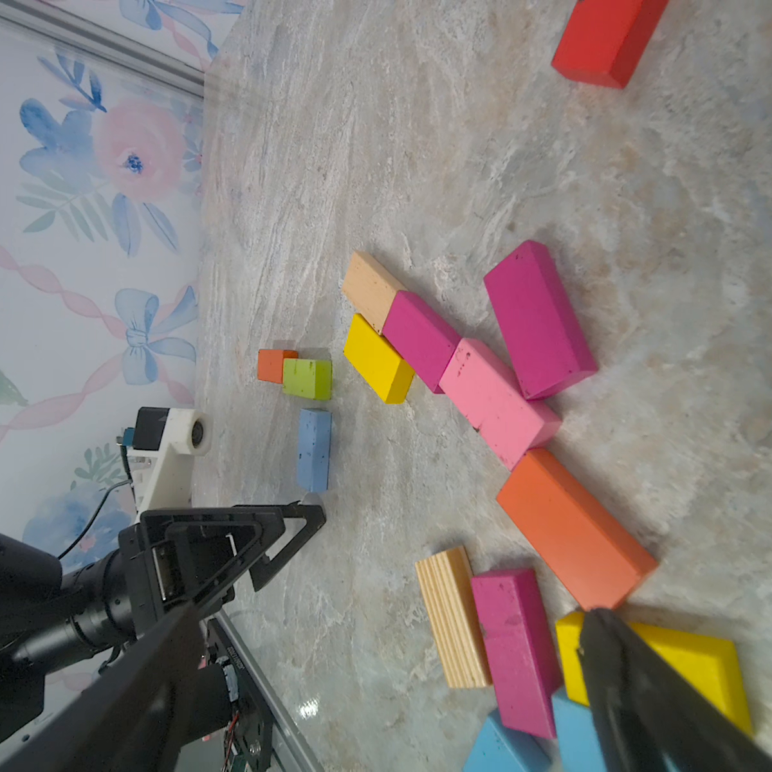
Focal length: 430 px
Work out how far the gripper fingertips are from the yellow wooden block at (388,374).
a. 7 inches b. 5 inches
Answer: a. 7 inches
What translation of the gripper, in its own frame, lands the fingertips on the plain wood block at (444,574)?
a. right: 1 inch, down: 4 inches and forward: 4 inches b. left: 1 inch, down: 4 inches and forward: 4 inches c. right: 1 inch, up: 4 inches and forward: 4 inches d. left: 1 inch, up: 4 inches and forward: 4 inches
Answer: a. right: 1 inch, down: 4 inches and forward: 4 inches
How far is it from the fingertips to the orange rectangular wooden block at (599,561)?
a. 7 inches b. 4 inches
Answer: b. 4 inches
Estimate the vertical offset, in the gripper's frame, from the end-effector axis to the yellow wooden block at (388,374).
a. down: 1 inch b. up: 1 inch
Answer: a. down: 1 inch
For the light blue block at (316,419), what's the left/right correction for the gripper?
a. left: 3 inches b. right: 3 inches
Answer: a. left: 3 inches
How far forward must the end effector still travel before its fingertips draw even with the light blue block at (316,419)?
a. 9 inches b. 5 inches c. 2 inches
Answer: a. 9 inches
